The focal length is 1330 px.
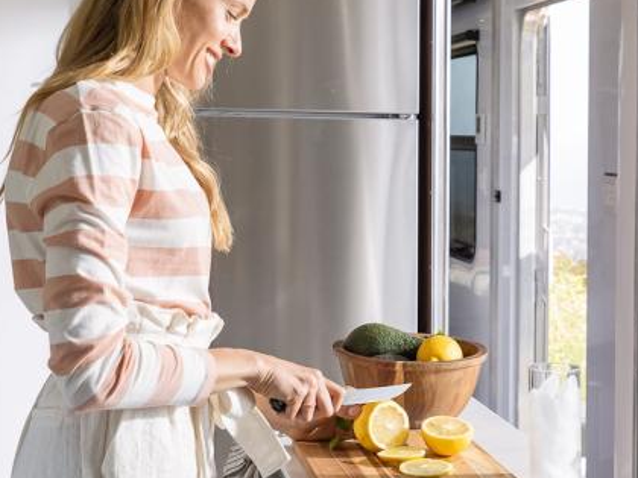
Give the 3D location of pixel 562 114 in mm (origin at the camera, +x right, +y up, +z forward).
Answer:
(843, 433, 4553)

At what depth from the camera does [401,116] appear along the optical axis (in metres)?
3.29

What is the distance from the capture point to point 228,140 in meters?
3.23

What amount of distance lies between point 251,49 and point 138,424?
1607mm

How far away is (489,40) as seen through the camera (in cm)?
499

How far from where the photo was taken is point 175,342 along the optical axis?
5.74ft

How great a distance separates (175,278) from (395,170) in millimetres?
1578

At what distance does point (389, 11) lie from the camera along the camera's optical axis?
10.8 ft

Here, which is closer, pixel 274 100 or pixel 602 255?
pixel 274 100

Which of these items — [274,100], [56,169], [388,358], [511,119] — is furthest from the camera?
[511,119]

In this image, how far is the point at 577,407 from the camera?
171 cm

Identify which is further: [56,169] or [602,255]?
[602,255]

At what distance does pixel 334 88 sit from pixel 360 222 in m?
0.33

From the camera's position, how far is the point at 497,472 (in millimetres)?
1772

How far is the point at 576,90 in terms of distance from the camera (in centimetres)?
443

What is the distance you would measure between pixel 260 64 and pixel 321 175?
0.99 ft

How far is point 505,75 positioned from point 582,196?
0.78m

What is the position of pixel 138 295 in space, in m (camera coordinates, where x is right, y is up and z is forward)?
(-0.23, -0.07, 1.76)

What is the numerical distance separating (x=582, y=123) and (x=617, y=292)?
37.4 inches

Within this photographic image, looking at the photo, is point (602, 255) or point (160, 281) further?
point (602, 255)

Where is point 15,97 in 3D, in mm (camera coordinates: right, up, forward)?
(-667, 314, 3055)

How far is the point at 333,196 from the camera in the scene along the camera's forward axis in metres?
3.27

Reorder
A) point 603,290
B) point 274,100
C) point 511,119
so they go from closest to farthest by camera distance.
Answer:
point 274,100 → point 603,290 → point 511,119
